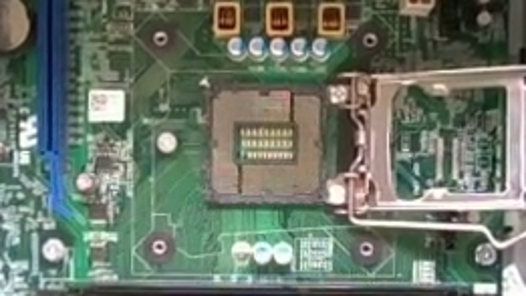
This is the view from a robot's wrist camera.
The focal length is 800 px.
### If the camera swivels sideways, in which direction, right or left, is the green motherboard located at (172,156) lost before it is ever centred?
right

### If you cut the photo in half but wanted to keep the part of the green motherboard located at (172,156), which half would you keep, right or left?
left

